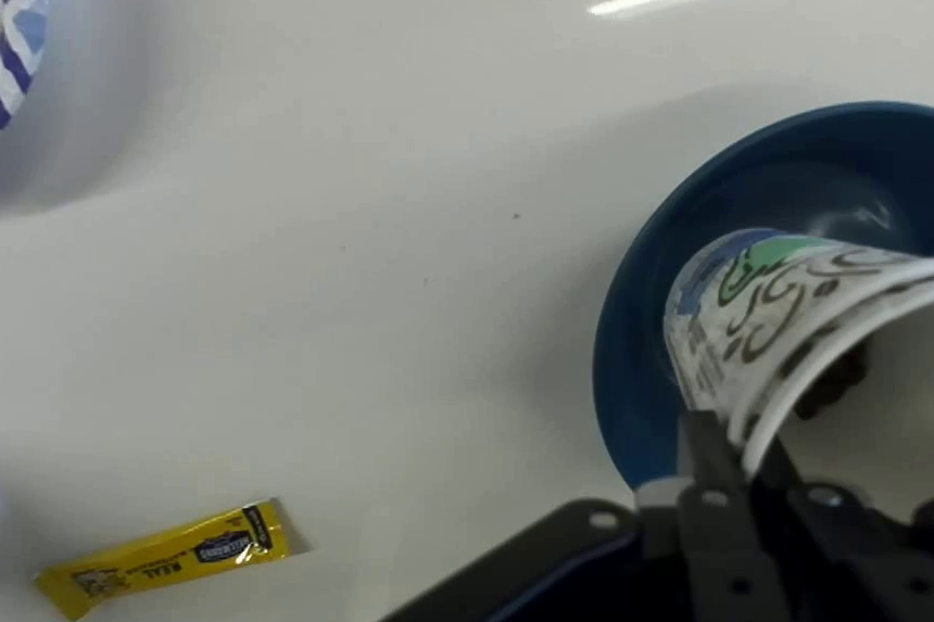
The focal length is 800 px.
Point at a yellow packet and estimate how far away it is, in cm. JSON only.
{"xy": [235, 540], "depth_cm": 35.7}
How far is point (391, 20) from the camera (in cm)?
27.7
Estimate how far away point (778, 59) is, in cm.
29.8
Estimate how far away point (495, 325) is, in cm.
33.3
